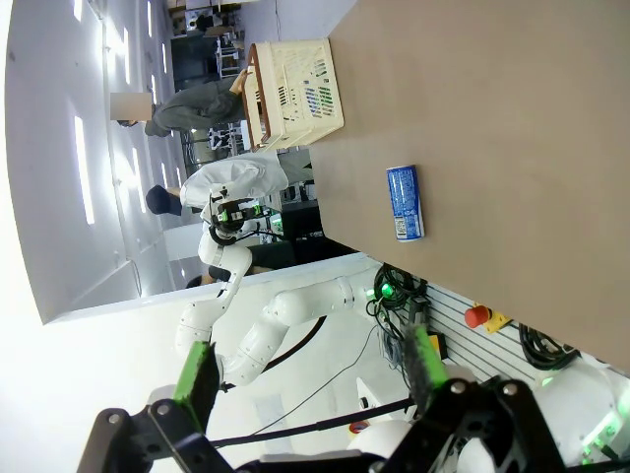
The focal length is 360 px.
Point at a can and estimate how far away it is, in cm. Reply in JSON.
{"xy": [404, 202], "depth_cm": 61.6}
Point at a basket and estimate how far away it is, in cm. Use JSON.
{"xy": [296, 80], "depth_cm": 84.3}
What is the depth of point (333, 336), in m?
1.850
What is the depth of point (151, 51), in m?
4.506
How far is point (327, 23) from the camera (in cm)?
223.4
